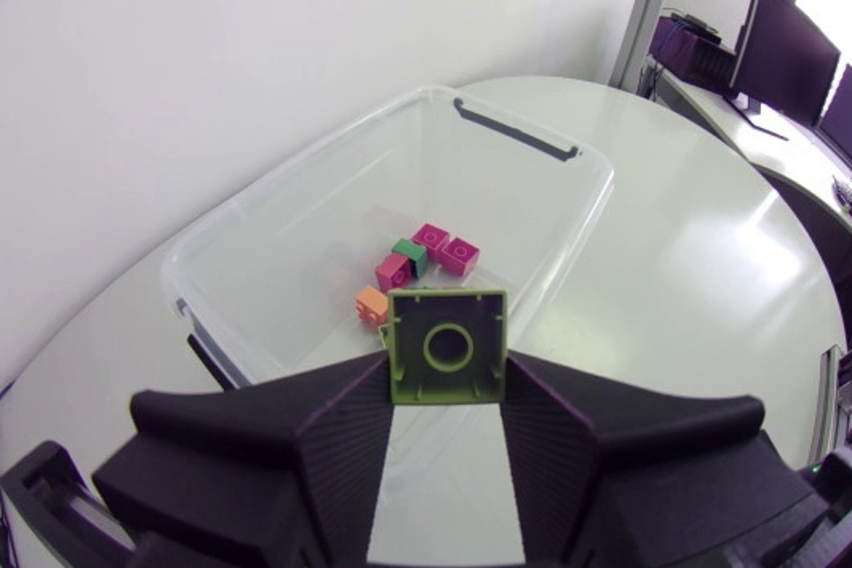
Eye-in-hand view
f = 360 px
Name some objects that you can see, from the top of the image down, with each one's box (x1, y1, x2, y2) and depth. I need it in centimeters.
- black box: [649, 18, 735, 94], 92.0 cm
- clear plastic bin: [161, 88, 612, 386], 24.4 cm
- pink plastic cube: [411, 224, 449, 264], 39.8 cm
- pink plastic cube: [438, 237, 480, 277], 38.2 cm
- pink plastic cube: [374, 253, 411, 293], 34.9 cm
- orange plastic cube: [355, 285, 388, 328], 32.7 cm
- dark green plastic cube: [387, 290, 507, 405], 10.1 cm

